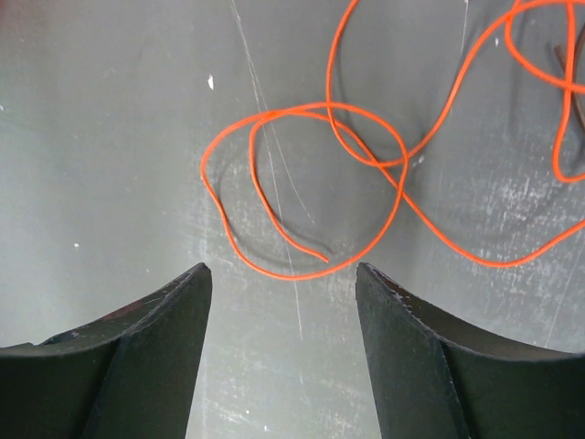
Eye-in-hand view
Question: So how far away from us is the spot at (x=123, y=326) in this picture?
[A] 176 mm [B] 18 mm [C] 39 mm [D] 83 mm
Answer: [D]

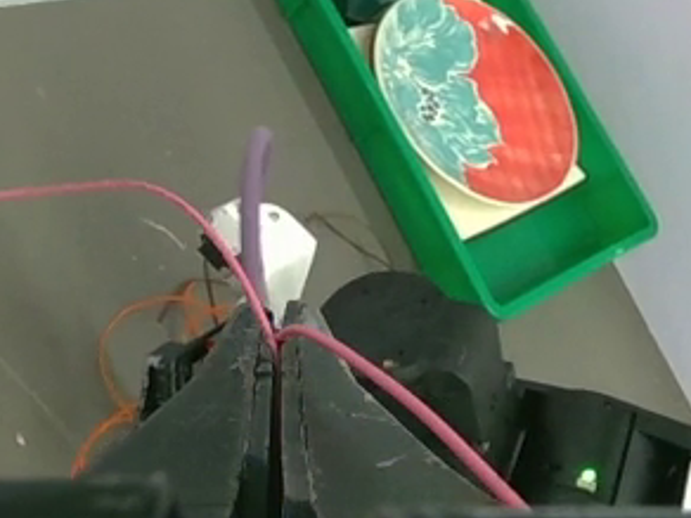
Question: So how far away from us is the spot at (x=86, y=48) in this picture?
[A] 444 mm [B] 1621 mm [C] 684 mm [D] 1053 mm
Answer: [C]

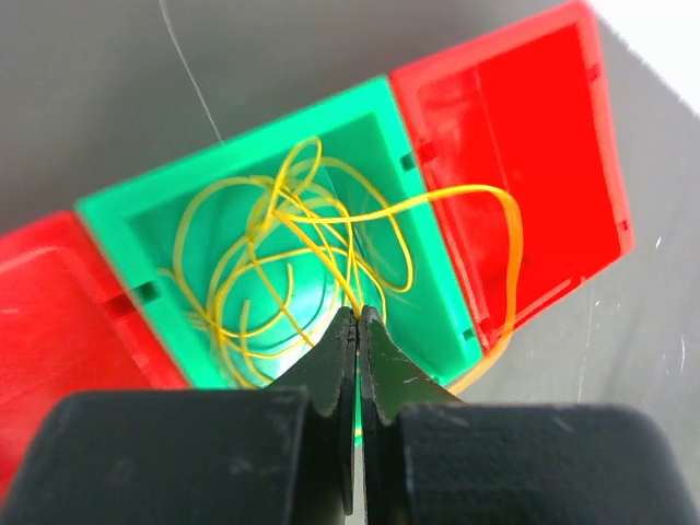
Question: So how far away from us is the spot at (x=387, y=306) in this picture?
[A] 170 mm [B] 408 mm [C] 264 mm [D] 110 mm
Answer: [C]

